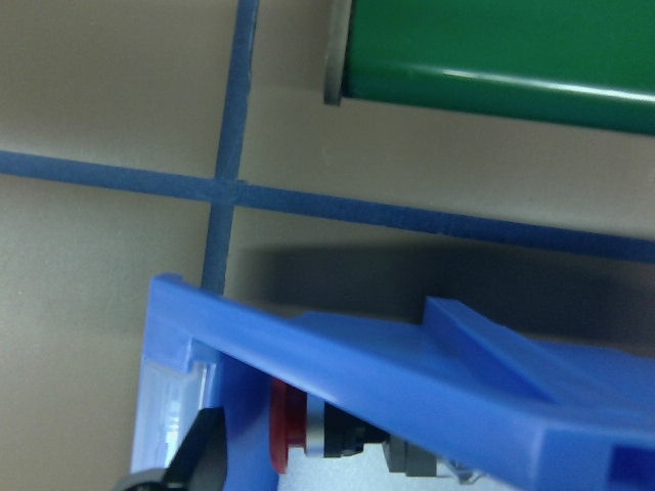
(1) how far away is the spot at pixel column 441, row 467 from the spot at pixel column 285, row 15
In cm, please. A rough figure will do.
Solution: 19 cm
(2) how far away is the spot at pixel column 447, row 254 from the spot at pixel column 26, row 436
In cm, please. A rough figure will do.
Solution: 20 cm
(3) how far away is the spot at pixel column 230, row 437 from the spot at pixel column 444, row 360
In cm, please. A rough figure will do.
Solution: 7 cm
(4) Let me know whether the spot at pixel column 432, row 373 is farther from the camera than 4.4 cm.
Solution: yes
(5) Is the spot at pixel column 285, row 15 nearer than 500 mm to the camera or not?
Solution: yes
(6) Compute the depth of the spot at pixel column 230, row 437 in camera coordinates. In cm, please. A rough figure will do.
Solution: 15 cm
